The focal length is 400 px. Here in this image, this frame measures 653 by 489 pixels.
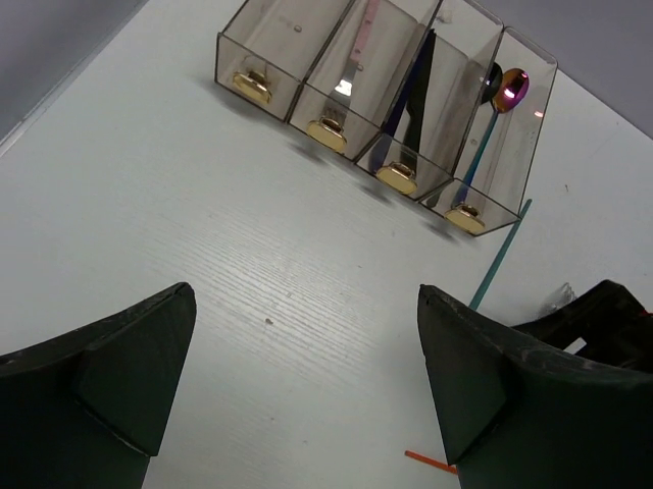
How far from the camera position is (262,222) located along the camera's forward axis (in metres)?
0.367

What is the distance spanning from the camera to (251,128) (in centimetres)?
38.6

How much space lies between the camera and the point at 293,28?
425 millimetres

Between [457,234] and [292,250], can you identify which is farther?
[457,234]

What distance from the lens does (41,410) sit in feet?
0.226

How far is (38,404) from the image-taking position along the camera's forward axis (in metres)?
0.068

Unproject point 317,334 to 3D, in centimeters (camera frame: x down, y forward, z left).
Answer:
(7.7, 35.8, 0.1)

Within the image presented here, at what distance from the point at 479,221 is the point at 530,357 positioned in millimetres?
331

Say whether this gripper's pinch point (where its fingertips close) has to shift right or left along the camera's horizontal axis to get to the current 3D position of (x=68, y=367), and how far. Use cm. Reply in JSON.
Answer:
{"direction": "left", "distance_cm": 4.3}

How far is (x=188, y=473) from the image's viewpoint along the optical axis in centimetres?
30.2

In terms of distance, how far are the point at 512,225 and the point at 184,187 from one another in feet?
1.170

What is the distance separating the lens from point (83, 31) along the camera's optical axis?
0.357m

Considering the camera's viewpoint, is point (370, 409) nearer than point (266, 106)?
Yes

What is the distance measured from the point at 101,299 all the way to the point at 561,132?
1.851ft

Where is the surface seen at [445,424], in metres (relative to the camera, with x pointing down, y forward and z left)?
(0.051, 0.116, -0.037)

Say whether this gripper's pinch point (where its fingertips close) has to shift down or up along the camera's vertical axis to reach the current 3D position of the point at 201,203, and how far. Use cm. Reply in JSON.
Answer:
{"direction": "up", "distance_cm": 5.7}

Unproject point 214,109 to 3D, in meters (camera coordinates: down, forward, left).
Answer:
(-0.132, 0.379, 0.099)

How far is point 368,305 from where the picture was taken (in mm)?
379

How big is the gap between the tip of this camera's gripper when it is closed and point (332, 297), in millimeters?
223

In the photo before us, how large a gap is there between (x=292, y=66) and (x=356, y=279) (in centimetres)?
23.0

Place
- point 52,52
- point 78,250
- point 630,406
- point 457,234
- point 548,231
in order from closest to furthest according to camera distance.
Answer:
point 630,406 < point 78,250 < point 52,52 < point 457,234 < point 548,231

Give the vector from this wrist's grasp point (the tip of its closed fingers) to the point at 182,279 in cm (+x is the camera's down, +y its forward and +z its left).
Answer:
(0.9, 18.5, 10.9)

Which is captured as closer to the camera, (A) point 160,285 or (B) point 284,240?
(A) point 160,285

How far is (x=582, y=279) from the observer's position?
469 mm

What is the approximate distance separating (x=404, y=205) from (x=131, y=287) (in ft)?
0.886

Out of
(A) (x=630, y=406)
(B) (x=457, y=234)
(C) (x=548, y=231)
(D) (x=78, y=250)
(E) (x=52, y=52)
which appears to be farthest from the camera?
(C) (x=548, y=231)

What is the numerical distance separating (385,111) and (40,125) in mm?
325
